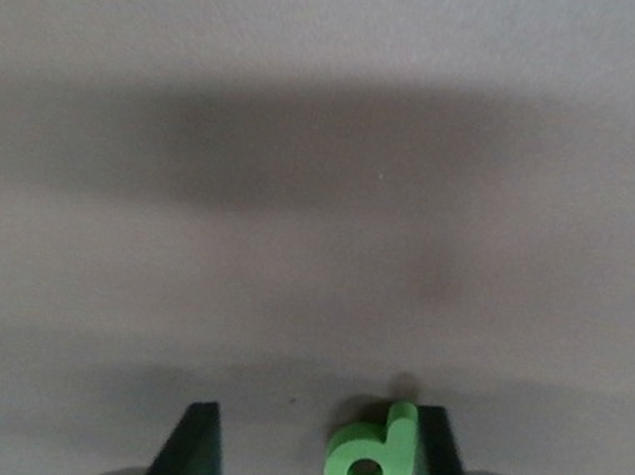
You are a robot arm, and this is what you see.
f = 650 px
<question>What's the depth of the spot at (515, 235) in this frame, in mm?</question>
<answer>164 mm</answer>
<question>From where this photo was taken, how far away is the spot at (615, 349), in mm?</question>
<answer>170 mm</answer>
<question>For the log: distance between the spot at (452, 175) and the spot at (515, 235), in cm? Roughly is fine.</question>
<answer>2 cm</answer>
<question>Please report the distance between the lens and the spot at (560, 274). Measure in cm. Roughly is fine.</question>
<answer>17 cm</answer>
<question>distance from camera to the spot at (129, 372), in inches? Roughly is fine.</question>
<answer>8 in</answer>
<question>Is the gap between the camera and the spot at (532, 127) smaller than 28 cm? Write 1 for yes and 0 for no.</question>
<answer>1</answer>
